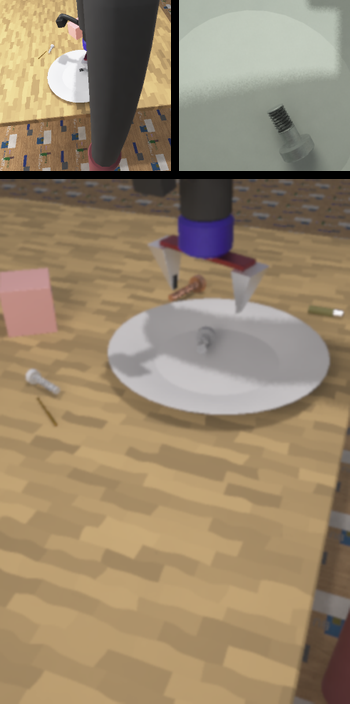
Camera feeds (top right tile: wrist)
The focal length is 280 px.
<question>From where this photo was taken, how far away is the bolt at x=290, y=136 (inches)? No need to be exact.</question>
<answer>~7 inches</answer>
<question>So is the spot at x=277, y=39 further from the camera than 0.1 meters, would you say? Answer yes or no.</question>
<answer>yes</answer>
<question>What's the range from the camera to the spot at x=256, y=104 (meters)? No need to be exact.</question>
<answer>~0.19 meters</answer>
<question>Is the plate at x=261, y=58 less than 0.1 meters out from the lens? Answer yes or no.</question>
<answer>no</answer>
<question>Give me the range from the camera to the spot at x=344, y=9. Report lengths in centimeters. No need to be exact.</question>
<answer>~16 centimeters</answer>
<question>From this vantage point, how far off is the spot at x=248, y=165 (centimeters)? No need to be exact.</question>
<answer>~20 centimeters</answer>
